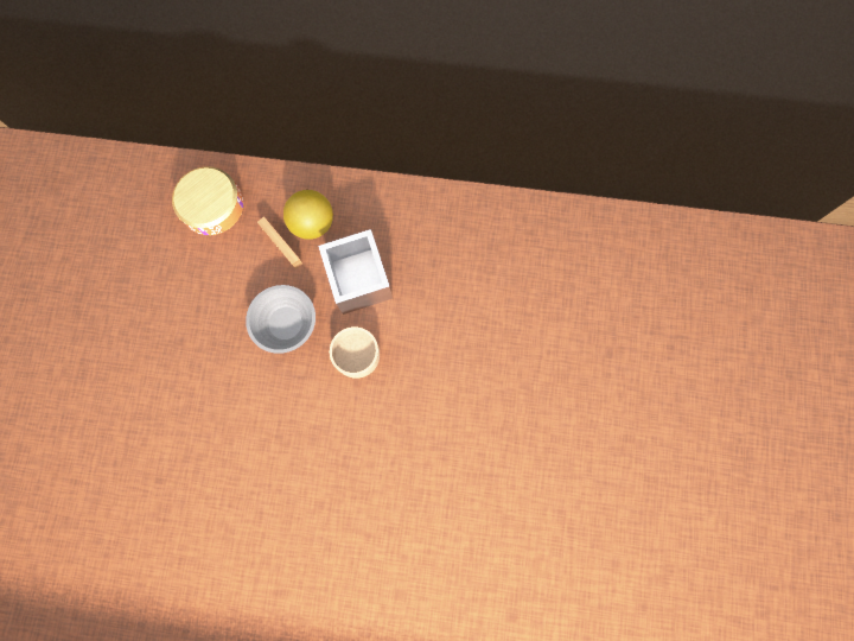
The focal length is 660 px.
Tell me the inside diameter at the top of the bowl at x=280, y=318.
8 centimeters
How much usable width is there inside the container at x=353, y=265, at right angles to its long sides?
5 centimeters
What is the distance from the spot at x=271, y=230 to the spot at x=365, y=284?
14 centimeters
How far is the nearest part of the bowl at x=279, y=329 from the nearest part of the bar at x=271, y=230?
3 centimeters
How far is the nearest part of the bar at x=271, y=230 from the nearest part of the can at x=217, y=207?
3 centimeters
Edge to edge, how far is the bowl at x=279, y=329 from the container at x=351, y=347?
3 centimeters
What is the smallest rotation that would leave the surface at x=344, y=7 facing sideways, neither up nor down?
0°
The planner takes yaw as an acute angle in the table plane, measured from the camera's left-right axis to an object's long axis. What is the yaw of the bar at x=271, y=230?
50°
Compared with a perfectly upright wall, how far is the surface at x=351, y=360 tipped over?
90°
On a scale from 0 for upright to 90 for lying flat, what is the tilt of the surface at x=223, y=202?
89°
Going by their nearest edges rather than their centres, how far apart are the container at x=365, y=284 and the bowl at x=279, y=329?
3 centimeters
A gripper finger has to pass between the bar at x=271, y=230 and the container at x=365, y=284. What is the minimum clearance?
3 centimeters
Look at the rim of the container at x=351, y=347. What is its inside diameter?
5 centimeters
